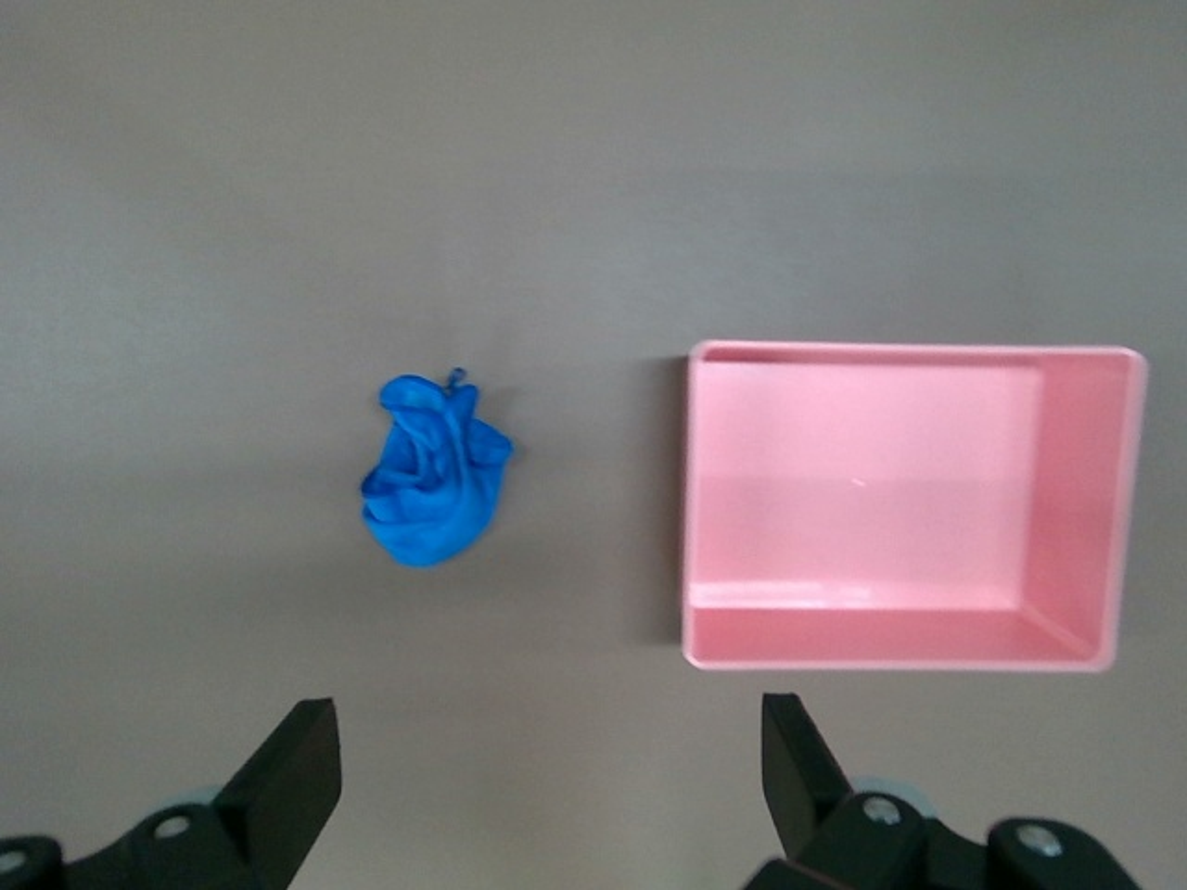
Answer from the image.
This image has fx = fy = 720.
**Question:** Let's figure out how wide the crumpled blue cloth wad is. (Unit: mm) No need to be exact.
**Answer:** Just about 104 mm.

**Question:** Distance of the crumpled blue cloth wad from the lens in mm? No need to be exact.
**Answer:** Maybe 583 mm.

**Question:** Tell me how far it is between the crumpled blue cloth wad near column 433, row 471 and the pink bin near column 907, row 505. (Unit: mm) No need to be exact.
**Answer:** It comes to 404 mm.

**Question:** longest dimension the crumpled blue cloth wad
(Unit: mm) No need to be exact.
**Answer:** 167 mm.

